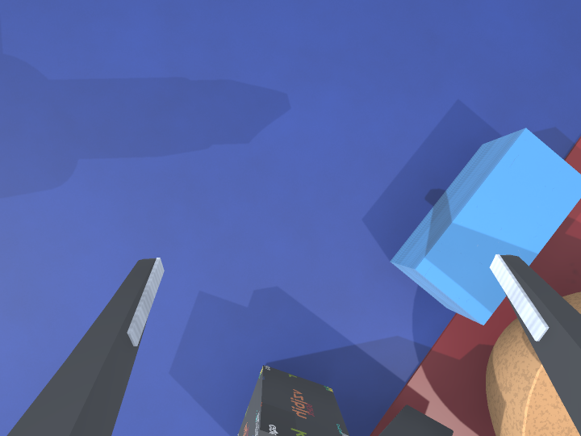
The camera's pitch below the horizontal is 87 deg.
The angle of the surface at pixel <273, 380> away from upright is 0 deg.
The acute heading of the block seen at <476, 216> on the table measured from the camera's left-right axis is 51 deg.
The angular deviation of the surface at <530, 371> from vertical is 4 deg.
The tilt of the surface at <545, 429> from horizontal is 0 deg.
